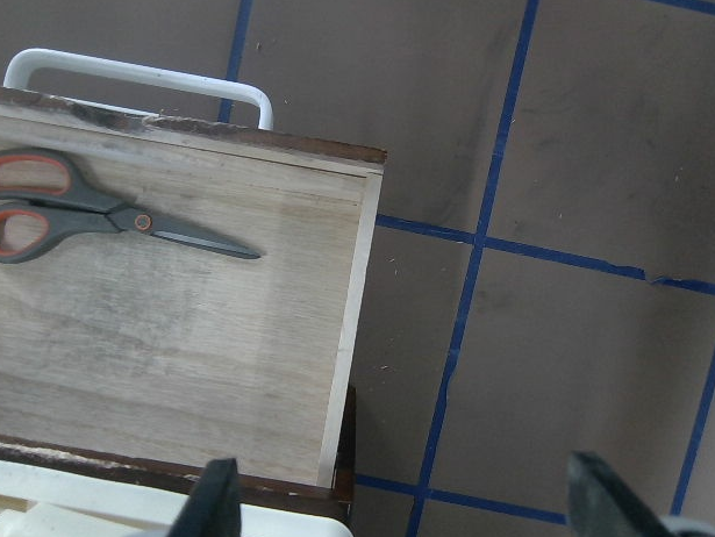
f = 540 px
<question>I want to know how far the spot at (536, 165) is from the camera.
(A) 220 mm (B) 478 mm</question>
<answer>B</answer>
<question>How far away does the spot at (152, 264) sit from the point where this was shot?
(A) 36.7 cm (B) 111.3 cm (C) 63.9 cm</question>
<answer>A</answer>
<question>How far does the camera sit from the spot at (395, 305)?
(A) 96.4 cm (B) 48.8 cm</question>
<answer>B</answer>
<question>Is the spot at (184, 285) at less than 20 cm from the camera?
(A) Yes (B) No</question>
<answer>B</answer>
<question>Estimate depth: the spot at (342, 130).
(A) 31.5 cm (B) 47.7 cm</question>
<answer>B</answer>
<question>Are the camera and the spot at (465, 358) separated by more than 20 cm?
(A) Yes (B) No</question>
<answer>A</answer>
